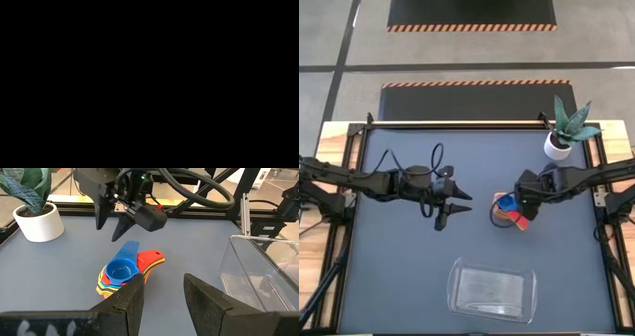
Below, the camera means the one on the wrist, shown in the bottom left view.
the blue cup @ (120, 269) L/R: Left
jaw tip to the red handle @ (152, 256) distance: 19.5 centimetres
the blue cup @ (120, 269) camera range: 28.1 centimetres
